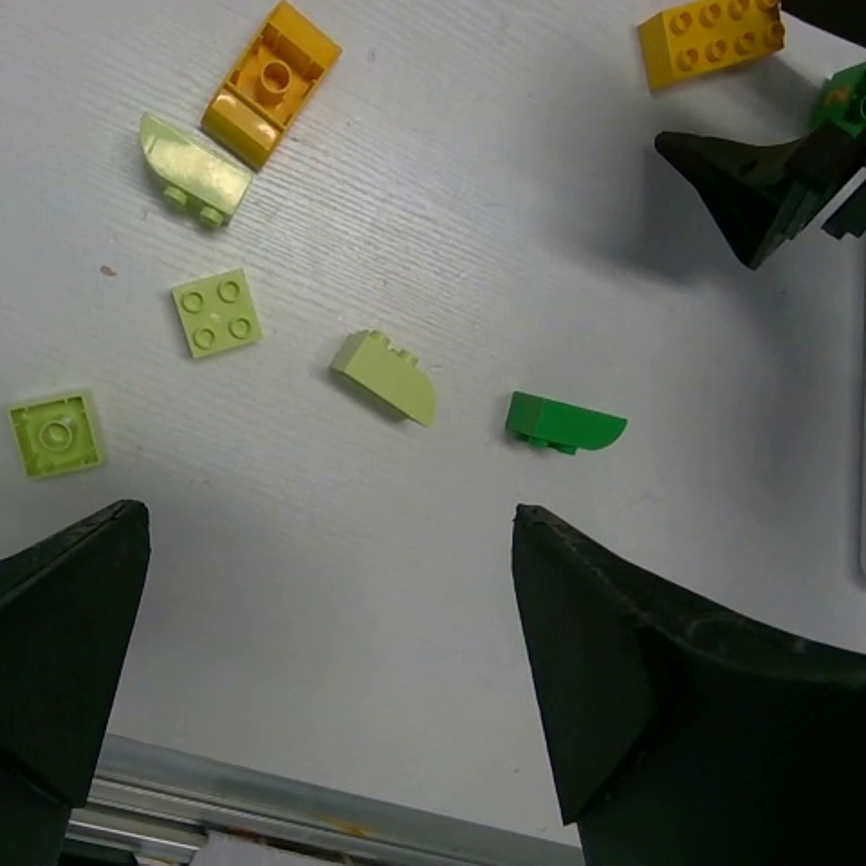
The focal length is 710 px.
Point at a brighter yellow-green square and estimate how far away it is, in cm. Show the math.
Pixel: (55, 435)
Edges: (16, 445), (97, 425)
Span in the image = √((97 − 16)² + (445 − 425)²) = 83 px
Real span ≈ 3.5 cm
Distance = focal length × real span / span in the image = 710 × 3.5 / 83 = 29.9 cm
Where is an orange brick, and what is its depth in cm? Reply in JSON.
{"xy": [273, 83], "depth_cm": 30.1}
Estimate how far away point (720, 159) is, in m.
0.30
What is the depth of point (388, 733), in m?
0.38
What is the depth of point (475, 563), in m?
0.37
